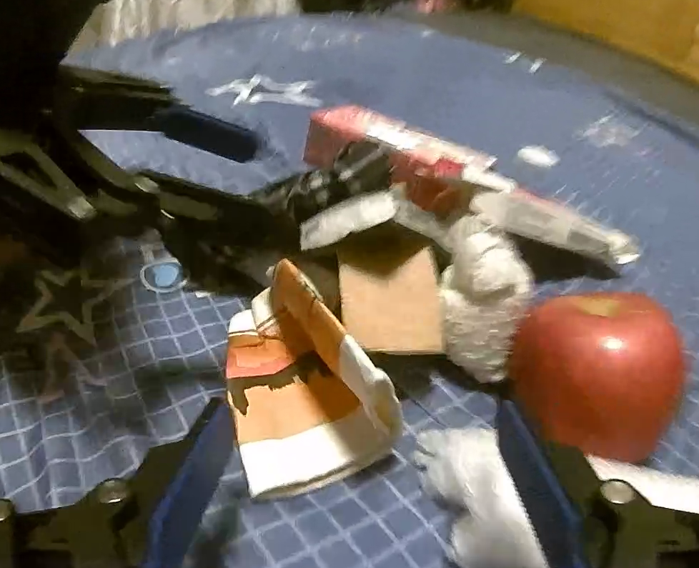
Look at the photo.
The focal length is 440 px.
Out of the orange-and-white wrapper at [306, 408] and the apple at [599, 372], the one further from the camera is the orange-and-white wrapper.
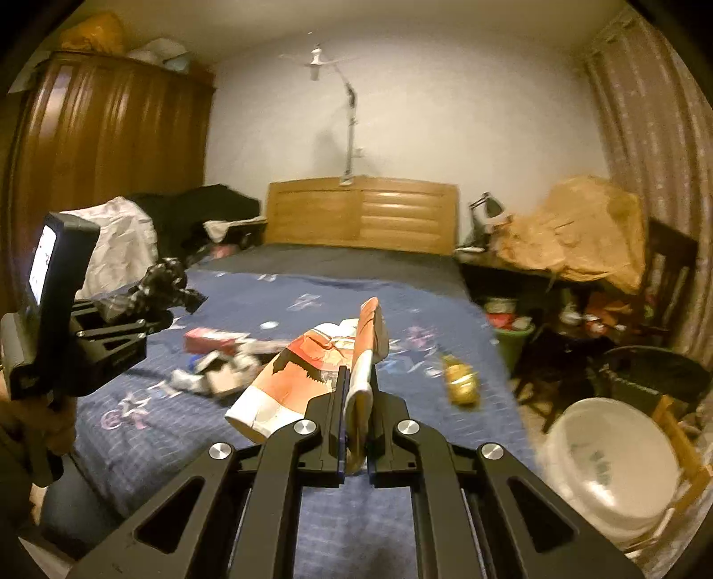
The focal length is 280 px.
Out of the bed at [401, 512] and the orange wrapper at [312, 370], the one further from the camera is the bed.
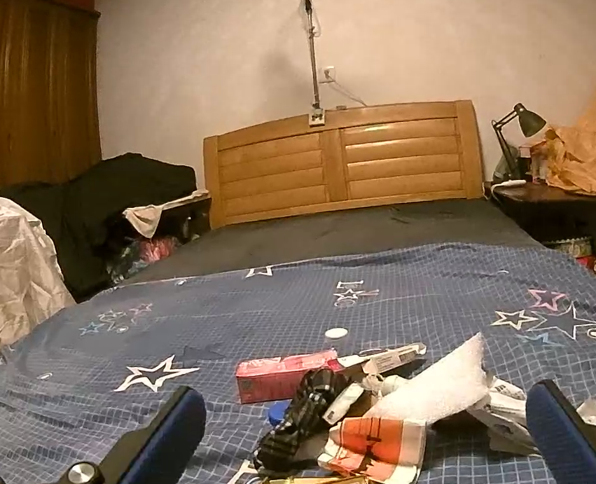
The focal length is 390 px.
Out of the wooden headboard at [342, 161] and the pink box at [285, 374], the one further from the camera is the wooden headboard.
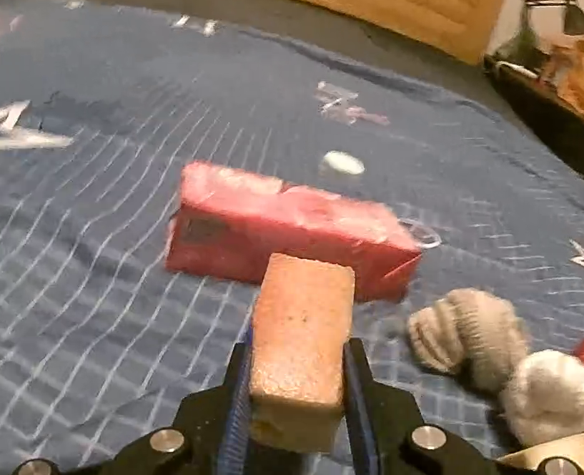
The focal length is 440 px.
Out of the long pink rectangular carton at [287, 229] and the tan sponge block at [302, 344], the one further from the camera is the long pink rectangular carton.
